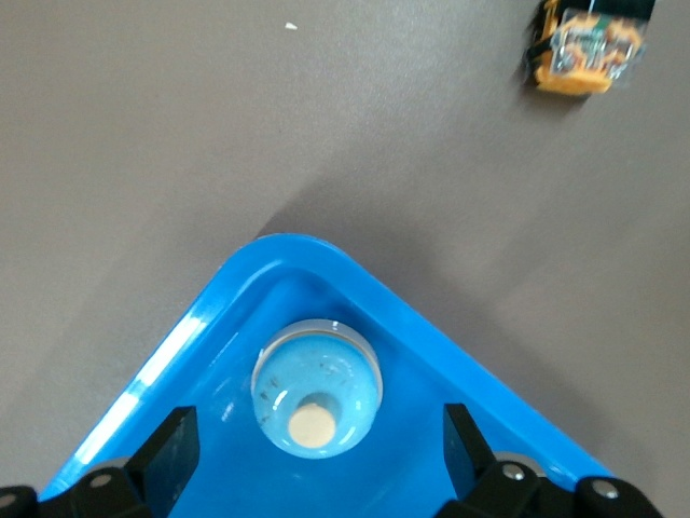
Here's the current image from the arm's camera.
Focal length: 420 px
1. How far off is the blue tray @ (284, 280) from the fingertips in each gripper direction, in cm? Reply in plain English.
Estimate: 1.9 cm to the left, 4.6 cm up and 4.0 cm forward.
